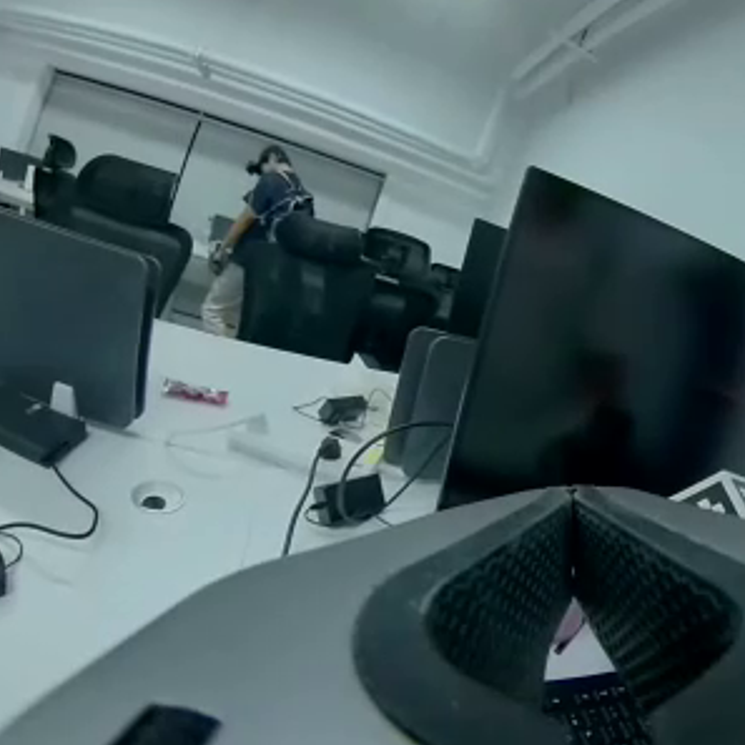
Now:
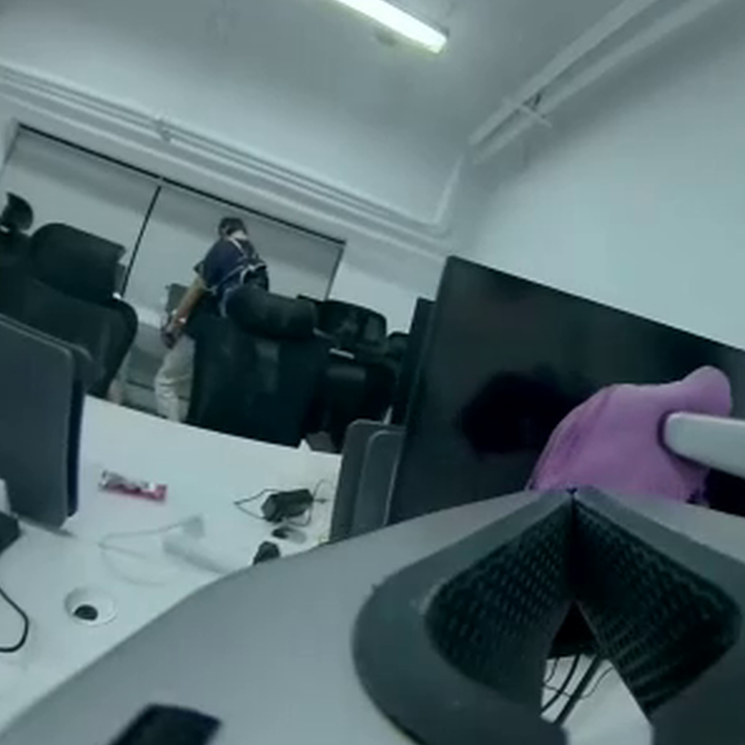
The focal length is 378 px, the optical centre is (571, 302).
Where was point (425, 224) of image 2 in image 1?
[466, 158]
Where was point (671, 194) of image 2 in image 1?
[717, 138]
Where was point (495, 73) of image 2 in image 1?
[541, 7]
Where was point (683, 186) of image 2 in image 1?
[731, 131]
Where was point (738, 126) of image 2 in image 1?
out of view
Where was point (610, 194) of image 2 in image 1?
[656, 134]
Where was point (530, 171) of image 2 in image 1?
[573, 108]
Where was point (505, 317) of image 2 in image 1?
[577, 226]
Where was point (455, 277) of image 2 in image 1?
[536, 187]
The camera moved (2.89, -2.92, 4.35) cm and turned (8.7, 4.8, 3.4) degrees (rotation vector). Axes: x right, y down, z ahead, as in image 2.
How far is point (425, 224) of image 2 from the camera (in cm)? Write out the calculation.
In image 1: (466, 158)
Lens distortion: too large to triangulate
Depth by eye ≈ 302.4 cm
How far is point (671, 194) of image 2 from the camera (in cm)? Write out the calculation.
In image 1: (717, 138)
Lens distortion: too large to triangulate
Depth by eye ≈ 169.9 cm
